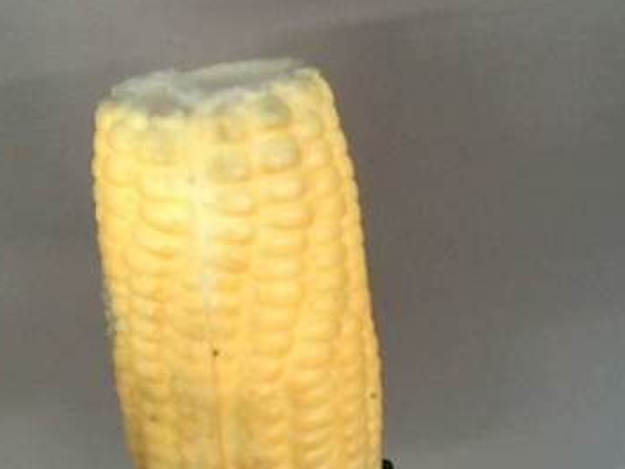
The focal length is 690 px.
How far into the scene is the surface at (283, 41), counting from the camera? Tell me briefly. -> Around 18.2 centimetres.
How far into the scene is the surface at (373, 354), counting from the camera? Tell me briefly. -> Around 13.2 centimetres.
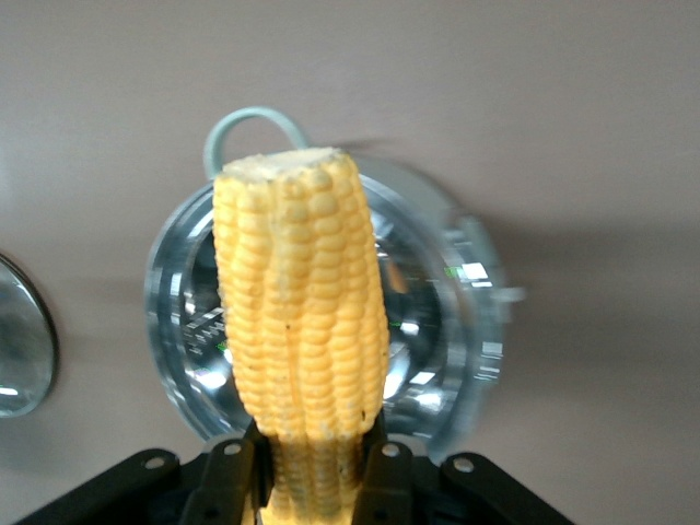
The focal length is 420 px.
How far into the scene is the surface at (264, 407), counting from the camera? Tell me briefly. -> Around 12.9 centimetres.
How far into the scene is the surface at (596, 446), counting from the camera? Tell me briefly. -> Around 37.3 centimetres.
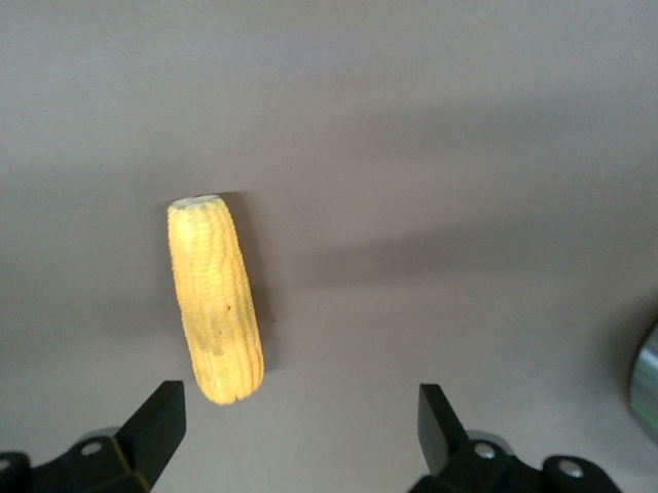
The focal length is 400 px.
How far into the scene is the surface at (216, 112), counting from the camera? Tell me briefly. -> Around 25.5 centimetres.
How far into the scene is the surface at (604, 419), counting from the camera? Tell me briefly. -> Around 37.6 centimetres.
